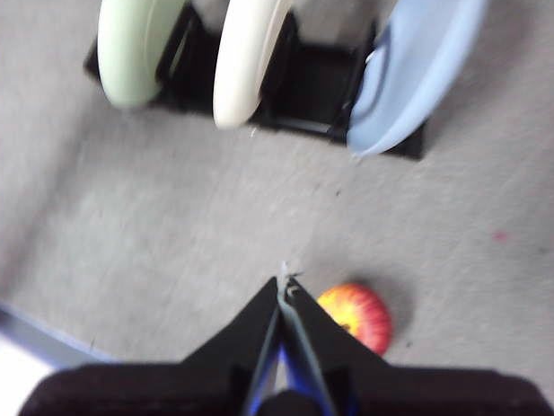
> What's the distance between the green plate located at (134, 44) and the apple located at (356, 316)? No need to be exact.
around 329 mm
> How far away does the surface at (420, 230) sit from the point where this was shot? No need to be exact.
around 402 mm
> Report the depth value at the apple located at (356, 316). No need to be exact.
around 337 mm
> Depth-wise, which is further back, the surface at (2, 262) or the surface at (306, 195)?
the surface at (2, 262)
